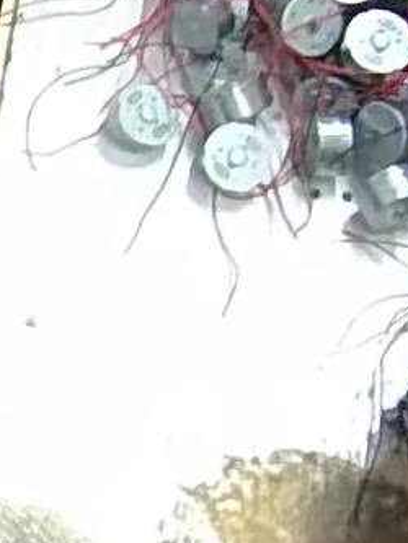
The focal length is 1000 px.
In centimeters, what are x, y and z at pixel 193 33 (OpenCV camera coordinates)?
(-0.4, -8.9, 36.8)

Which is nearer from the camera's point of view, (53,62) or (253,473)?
(253,473)

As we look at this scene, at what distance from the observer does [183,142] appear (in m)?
0.375

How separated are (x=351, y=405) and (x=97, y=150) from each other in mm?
129

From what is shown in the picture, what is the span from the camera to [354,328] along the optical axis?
34.4 cm

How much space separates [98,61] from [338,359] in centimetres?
14.7

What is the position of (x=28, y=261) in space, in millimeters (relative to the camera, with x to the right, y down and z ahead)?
(-62, -3, 351)

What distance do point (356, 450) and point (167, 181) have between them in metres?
0.116

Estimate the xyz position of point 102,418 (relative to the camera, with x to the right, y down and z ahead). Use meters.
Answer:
(-0.033, 0.047, 0.327)

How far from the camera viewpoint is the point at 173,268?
0.355 metres

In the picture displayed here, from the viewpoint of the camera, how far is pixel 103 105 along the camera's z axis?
378 mm

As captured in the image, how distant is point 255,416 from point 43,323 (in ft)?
0.251

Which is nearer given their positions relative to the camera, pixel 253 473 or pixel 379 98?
pixel 253 473

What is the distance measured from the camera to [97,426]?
0.326 m

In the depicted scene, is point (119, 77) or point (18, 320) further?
point (119, 77)

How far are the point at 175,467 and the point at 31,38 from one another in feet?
0.586

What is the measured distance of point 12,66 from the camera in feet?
1.273

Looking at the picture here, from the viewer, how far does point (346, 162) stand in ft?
1.185

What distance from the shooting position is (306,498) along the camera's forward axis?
0.319 meters

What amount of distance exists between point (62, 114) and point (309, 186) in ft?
0.315

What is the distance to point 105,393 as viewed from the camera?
0.331 m
